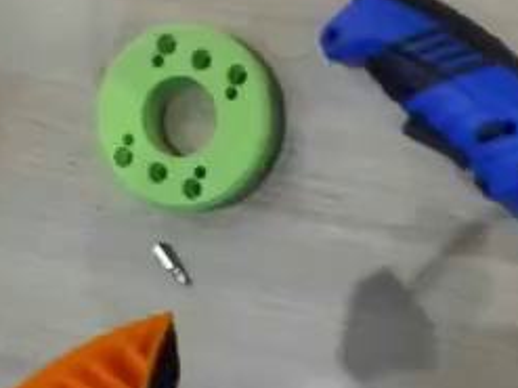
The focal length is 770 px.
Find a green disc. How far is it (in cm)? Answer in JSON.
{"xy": [183, 55], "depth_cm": 36.0}
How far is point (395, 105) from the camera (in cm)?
36.4
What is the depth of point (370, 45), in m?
0.329
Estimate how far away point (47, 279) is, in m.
0.407
